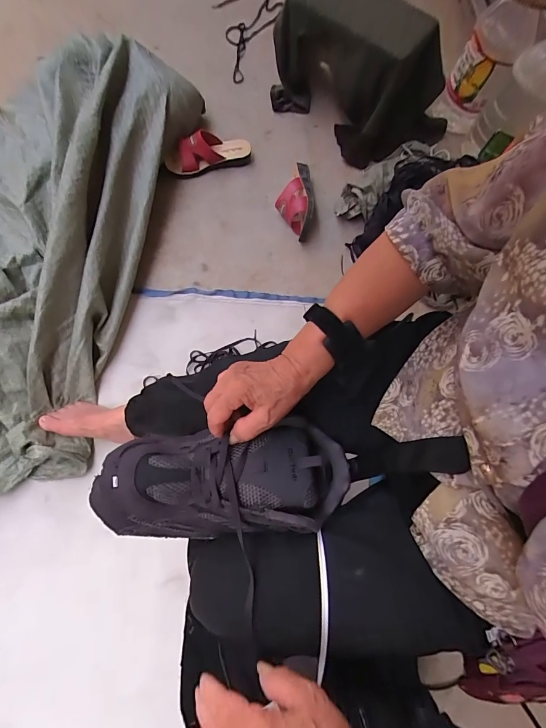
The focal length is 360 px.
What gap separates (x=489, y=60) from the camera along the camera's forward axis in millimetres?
944

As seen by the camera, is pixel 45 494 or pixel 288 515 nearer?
pixel 288 515

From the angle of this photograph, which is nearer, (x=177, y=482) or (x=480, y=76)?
(x=177, y=482)

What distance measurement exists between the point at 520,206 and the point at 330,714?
38.5 centimetres

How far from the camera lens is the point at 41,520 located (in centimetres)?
71.7

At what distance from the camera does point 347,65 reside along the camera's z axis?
3.193 feet

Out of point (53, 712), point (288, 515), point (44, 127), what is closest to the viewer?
point (288, 515)

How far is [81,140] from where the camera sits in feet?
2.527

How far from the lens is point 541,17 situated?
85.8 centimetres

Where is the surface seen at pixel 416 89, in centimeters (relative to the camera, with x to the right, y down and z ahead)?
(38.8, -74.1, 97.1)

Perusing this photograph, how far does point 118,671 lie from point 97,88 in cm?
131.8

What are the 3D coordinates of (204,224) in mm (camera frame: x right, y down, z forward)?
(-182, -372, 959)

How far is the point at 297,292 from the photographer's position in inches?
35.96

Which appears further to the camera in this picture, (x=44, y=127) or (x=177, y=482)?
(x=44, y=127)

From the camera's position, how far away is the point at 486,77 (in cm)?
97.2

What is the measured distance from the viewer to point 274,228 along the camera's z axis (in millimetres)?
989

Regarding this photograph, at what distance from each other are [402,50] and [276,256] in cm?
94.9

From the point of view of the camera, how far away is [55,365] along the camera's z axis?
755 mm

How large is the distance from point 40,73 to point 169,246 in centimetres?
54.9

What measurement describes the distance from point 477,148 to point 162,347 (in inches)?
41.31

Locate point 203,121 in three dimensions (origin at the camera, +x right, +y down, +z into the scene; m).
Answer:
(-0.201, -0.705, 1.044)

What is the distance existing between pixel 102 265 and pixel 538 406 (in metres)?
0.809

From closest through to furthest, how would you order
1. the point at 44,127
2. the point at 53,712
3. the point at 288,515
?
the point at 288,515
the point at 53,712
the point at 44,127
